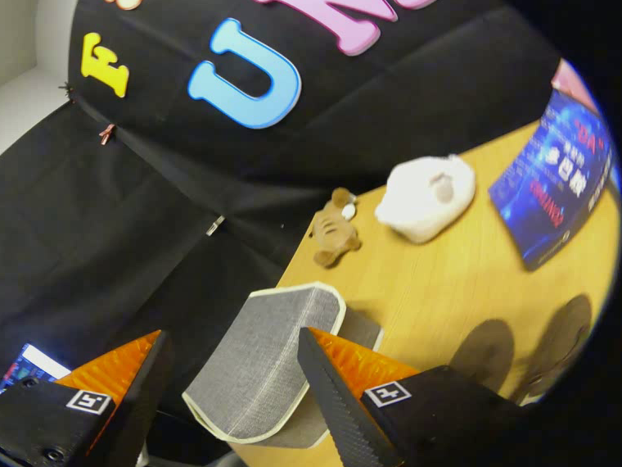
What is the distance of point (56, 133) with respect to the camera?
2.505 feet

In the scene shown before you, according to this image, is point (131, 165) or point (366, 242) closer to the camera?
point (366, 242)

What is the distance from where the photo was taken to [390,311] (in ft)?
1.425

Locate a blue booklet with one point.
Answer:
(555, 181)

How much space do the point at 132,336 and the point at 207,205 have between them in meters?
0.705

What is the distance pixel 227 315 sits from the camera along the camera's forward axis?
1004 millimetres

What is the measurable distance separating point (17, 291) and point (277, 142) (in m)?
1.191

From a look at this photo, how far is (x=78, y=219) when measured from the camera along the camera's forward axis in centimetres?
77.4

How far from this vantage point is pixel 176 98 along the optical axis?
0.712m

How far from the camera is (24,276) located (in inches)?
22.53

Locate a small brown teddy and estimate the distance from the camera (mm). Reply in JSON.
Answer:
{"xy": [334, 228], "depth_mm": 652}

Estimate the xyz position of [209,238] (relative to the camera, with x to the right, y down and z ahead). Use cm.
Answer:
(-41.6, 2.7, 105.7)

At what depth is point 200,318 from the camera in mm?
946

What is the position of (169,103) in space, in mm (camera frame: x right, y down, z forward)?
(-464, -530, 738)

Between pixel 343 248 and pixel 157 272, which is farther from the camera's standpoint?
pixel 157 272

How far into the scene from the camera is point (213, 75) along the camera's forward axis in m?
0.602

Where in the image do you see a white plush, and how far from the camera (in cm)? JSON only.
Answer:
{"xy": [428, 196], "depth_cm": 41.3}

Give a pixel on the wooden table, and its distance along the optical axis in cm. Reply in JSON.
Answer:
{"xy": [440, 304], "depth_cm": 37.0}

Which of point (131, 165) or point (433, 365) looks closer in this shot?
point (433, 365)

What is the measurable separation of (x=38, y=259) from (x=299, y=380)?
1081 millimetres

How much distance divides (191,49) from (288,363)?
85.6 centimetres
